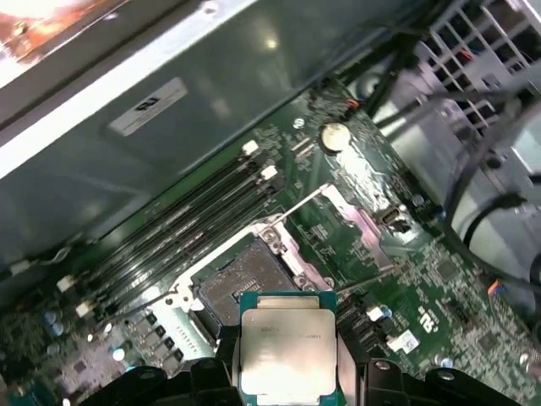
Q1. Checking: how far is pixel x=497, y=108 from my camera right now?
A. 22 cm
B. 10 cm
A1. A

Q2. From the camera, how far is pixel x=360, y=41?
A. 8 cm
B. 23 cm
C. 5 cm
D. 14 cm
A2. B

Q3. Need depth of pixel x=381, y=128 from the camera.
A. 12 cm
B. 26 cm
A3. B

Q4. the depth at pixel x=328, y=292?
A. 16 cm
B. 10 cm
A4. A

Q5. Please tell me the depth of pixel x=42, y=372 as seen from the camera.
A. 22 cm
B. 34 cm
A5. A

